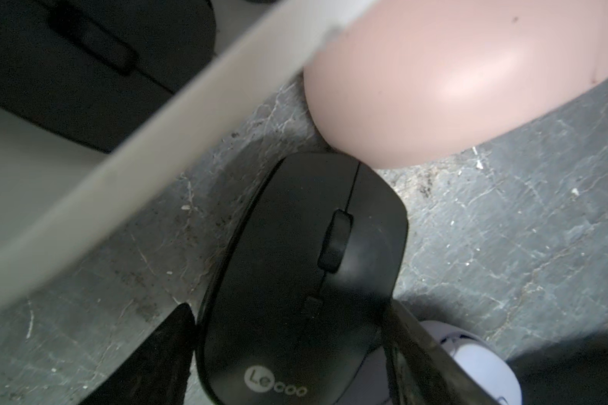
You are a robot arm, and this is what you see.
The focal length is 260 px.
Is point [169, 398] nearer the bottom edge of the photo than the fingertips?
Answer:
yes
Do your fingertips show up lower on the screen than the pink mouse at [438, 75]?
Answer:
yes
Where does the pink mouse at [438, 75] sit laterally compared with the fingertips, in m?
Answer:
0.035 to the right
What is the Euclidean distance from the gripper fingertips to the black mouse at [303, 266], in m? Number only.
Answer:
0.029
